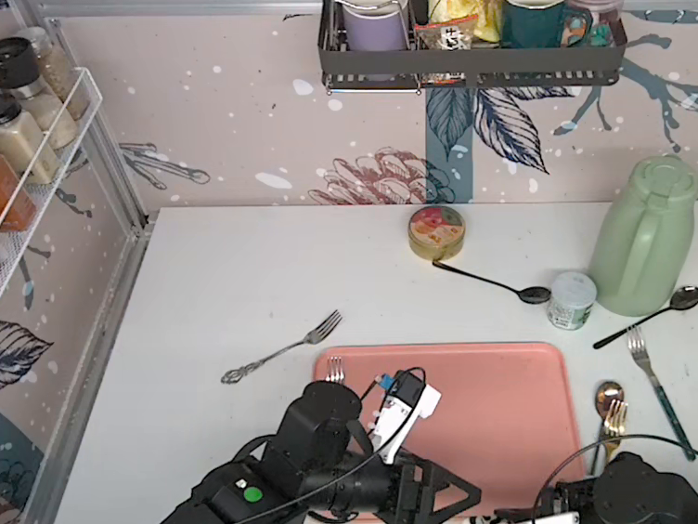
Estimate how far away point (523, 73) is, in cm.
90.7
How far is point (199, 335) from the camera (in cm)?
106.8
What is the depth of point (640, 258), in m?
0.930
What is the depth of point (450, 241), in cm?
114.9
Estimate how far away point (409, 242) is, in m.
1.177
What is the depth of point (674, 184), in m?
0.921
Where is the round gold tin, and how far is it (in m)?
(435, 234), 1.156 m
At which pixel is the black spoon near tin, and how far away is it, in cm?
(529, 294), 111.4 cm
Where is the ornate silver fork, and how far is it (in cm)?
(310, 339), 106.2 cm
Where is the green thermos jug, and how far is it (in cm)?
(642, 242), 91.9 cm
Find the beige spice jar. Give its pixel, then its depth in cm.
(16, 139), 77.4 cm
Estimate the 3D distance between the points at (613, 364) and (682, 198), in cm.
27.6
